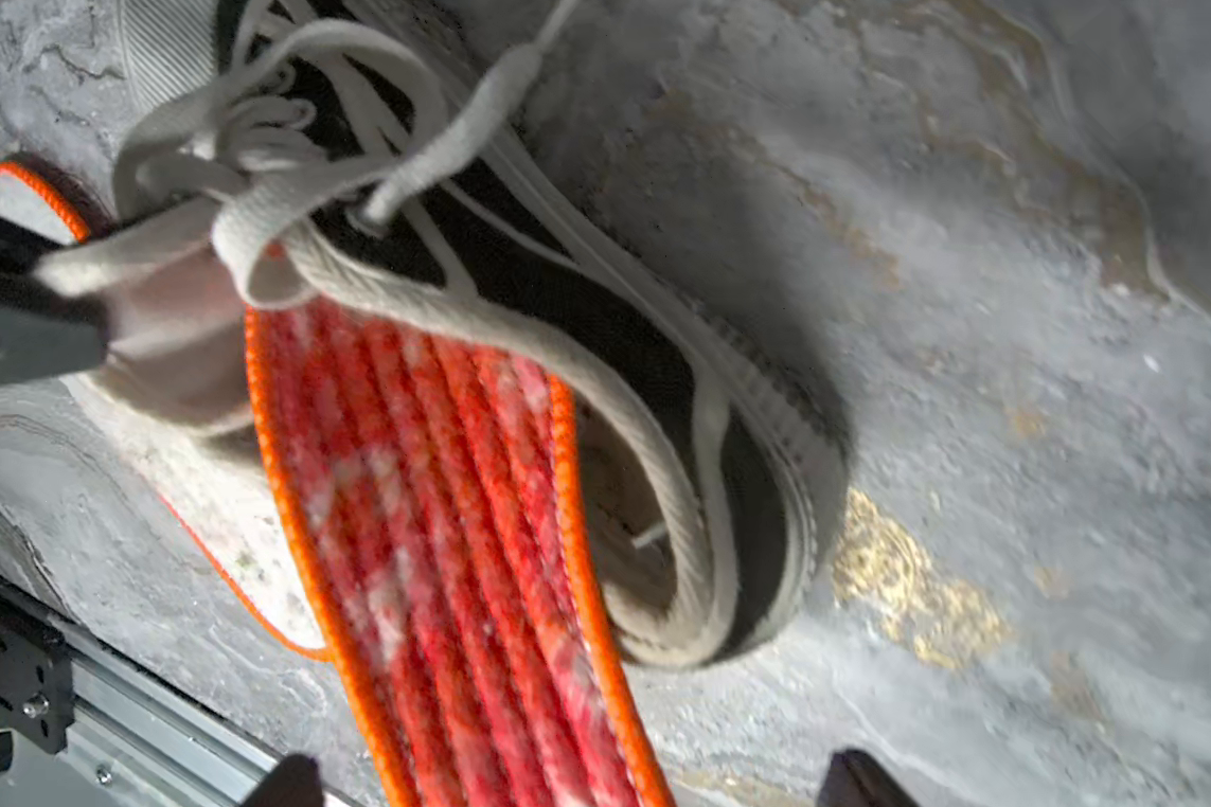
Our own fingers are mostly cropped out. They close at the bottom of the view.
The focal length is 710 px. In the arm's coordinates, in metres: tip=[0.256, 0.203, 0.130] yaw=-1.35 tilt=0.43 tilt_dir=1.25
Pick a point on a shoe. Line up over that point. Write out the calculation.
Shoe: at (324, 156)
Going straight down, the gripper lands at: (683, 593)
Offset right in the image: about -0.071 m
Offset up in the image: about 0.080 m
Image right, in the arm's axes = (cos(yaw), sin(yaw)) = (cos(-1.35), sin(-1.35)) = (0.219, -0.976)
Image up, in the arm's axes = (-sin(yaw), cos(yaw)) = (0.976, 0.219)
Move = offset right * image right + offset up * image up = -0.071 * (0.219, -0.976) + 0.080 * (0.976, 0.219) = (0.063, 0.087) m
New position = tip + move = (0.256, 0.203) + (0.063, 0.087) = (0.319, 0.290) m
Length of the move = sqrt(0.063^2 + 0.087^2) = 0.107 m
Lined up to begin with (within 0.02 m)? 0.107 >= 0.02, so no
